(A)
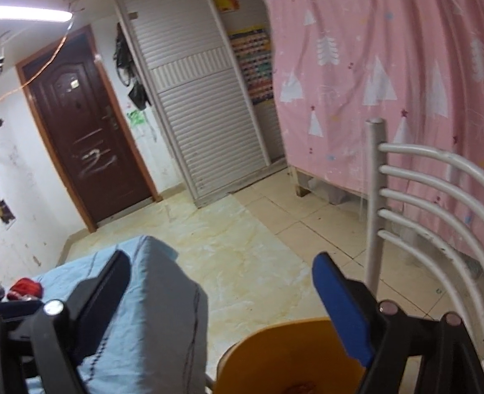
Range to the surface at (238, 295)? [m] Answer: approximately 1.23m
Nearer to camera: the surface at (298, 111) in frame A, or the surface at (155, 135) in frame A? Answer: the surface at (298, 111) in frame A
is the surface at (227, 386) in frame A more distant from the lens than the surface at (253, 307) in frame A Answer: no
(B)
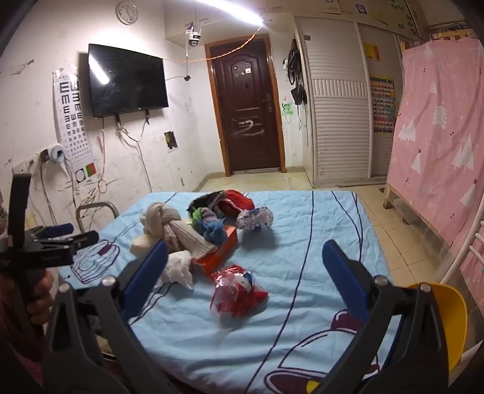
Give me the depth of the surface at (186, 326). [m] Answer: approximately 0.16m
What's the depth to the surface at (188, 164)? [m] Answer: approximately 2.26m
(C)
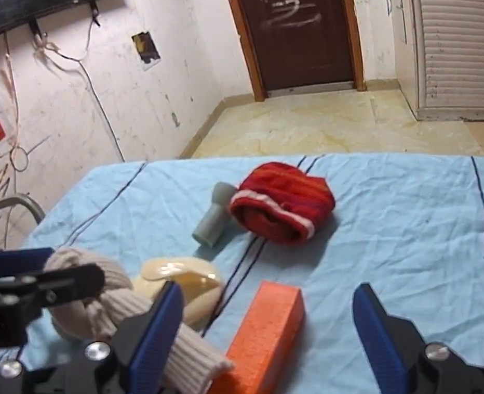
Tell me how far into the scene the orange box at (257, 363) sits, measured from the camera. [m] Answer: approximately 0.14m
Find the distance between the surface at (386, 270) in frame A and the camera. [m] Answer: approximately 1.04m
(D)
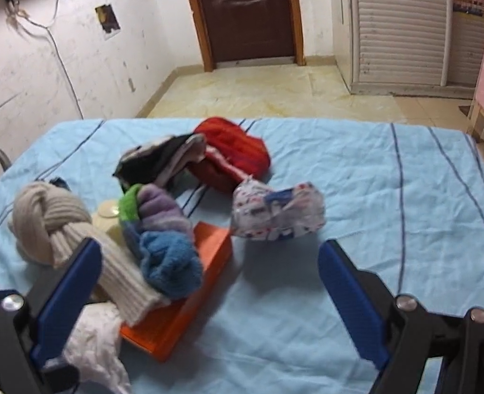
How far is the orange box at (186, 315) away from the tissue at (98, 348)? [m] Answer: approximately 0.05m
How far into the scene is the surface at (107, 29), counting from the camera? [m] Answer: approximately 1.43m
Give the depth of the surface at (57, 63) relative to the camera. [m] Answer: approximately 1.09m
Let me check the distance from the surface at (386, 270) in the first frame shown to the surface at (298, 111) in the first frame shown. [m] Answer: approximately 1.01m
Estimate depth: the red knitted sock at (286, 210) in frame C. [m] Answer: approximately 0.22m
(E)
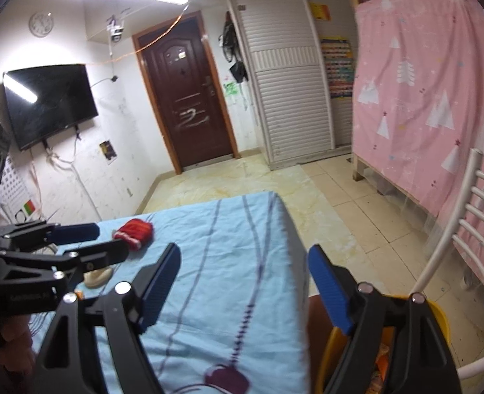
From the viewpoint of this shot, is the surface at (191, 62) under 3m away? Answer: yes
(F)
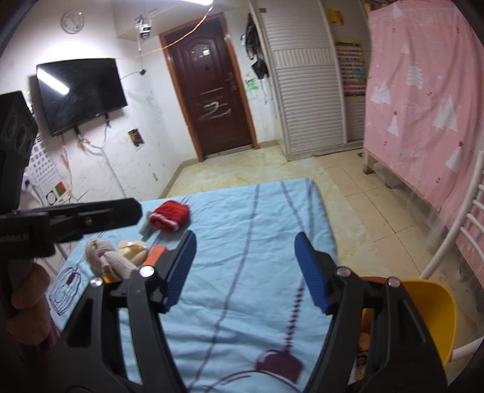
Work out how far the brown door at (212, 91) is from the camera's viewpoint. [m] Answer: approximately 2.24m
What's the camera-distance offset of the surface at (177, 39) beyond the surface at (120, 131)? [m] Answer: approximately 0.36m
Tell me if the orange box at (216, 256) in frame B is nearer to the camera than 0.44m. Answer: yes
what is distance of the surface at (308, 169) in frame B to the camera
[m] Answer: approximately 2.29m
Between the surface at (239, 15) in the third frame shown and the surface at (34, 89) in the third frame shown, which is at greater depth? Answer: the surface at (239, 15) in the third frame shown
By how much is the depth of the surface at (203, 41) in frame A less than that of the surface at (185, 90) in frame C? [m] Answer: 0.31m
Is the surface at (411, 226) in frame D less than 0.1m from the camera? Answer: no
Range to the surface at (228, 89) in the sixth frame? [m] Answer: approximately 2.23m
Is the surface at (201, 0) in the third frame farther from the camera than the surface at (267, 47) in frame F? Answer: yes
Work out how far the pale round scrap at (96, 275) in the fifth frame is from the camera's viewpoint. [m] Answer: approximately 0.26m
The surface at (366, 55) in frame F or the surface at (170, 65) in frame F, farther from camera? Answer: the surface at (170, 65) in frame F
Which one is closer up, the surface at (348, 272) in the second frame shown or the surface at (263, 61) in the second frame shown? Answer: the surface at (348, 272) in the second frame shown
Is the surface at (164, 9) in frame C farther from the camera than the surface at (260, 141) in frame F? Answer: no
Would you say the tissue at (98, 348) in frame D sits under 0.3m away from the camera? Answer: yes
